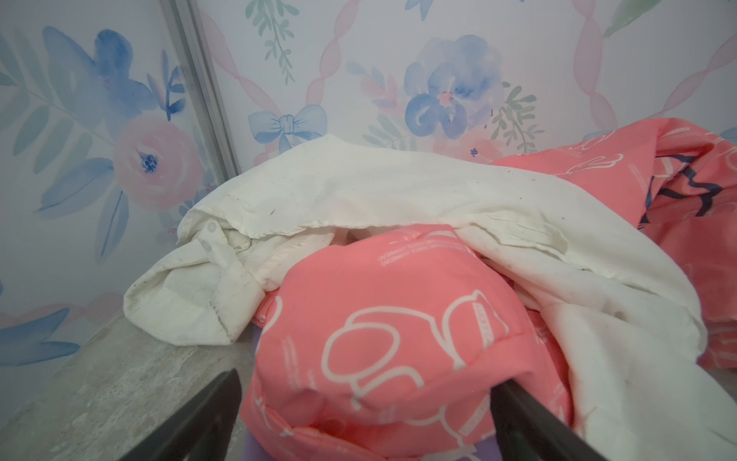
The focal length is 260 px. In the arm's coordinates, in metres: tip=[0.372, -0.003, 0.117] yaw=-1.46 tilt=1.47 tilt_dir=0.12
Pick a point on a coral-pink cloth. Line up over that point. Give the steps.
Coral-pink cloth: pixel (383, 319)
Going straight down, the gripper lands at: (361, 385)
Offset right in the picture ≈ 0.008 m
Offset up in the picture ≈ 0.007 m
Picture right, in the arm's axes = (cos(yaw), sin(yaw)) = (cos(-1.46), sin(-1.46)) = (0.111, -0.994)
Picture up, in the arm's axes = (-sin(yaw), cos(yaw)) = (0.994, 0.111)
Move = offset right × picture right + offset up × picture up = 0.008 × (0.111, -0.994) + 0.007 × (0.994, 0.111) = (0.008, -0.007) m
Target = tip + move = (0.372, -0.003) + (0.008, -0.007) = (0.380, -0.010) m
Distance to move = √(0.008² + (-0.007)²) = 0.011 m
Already lined up (within 0.02 m)? 0.011 < 0.02, so yes
